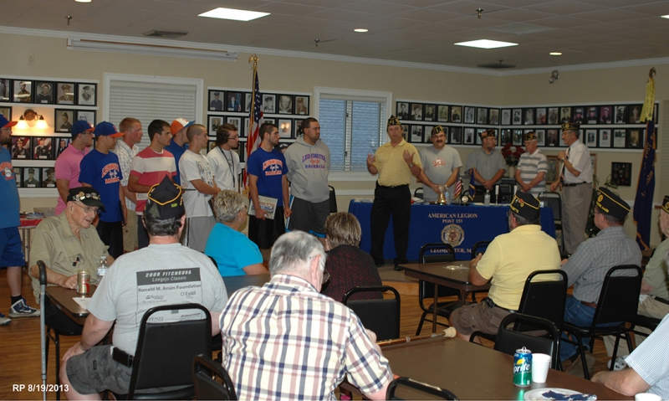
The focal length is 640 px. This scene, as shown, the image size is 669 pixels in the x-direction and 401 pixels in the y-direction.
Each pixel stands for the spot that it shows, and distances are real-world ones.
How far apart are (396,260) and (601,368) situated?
361 cm

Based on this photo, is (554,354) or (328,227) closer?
(554,354)

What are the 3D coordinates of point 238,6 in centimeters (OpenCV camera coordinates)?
(-104, -210, 699)

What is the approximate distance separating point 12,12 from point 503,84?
8.53m

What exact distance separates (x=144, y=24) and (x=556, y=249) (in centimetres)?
608

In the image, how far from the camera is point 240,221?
4090mm

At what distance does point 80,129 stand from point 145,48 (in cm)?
319

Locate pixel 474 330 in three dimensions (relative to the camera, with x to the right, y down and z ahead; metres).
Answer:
(0.90, 0.83, 4.12)

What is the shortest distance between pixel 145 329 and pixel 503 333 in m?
1.59

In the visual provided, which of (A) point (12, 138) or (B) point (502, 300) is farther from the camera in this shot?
(A) point (12, 138)

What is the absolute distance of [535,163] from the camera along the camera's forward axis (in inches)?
373

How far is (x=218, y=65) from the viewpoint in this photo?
9852mm

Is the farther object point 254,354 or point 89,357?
point 89,357

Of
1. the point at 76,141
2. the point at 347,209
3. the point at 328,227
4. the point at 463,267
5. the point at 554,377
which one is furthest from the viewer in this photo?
the point at 347,209

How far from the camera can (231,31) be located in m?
8.55

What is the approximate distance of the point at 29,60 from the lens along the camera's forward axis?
863cm

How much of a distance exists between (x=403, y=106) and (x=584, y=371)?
764cm

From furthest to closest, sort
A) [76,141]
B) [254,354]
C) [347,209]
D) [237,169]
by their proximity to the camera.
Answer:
[347,209] → [237,169] → [76,141] → [254,354]

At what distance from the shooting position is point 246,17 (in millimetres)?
7582

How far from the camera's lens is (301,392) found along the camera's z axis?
202 centimetres

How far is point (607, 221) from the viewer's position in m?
4.38

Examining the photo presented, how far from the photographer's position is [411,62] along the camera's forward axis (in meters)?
11.3

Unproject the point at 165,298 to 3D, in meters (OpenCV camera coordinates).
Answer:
(-0.74, 0.43, 2.84)
